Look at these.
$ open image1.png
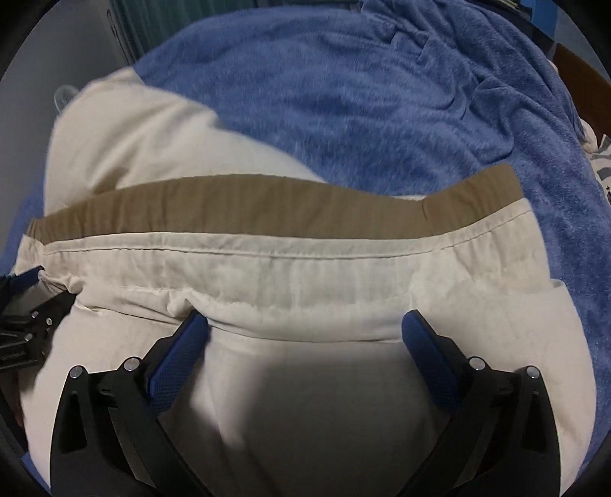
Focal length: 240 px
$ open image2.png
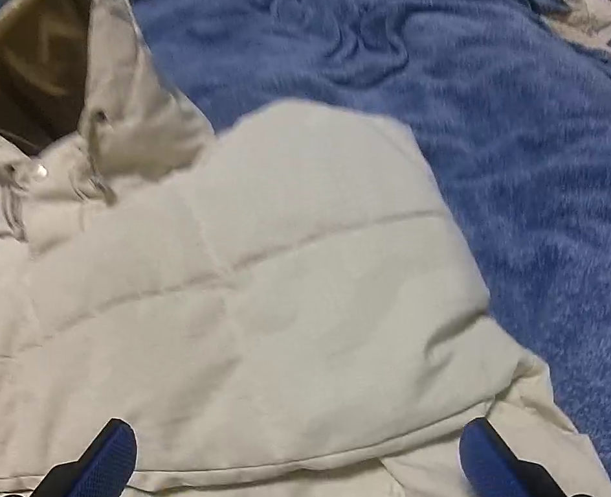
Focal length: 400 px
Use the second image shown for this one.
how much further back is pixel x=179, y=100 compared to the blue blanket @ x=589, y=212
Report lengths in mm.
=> 123 mm
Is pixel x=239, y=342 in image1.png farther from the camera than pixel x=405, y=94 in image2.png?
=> nope
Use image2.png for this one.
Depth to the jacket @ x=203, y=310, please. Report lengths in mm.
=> 191 mm
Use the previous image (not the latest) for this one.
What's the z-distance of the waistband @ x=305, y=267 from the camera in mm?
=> 109 mm
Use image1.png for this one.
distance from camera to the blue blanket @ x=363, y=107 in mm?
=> 206 mm
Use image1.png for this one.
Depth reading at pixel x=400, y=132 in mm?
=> 175 mm
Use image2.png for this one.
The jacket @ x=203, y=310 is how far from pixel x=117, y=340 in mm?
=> 50 mm
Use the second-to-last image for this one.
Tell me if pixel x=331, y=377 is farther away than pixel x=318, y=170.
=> nope
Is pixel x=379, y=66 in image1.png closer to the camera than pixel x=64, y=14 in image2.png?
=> yep
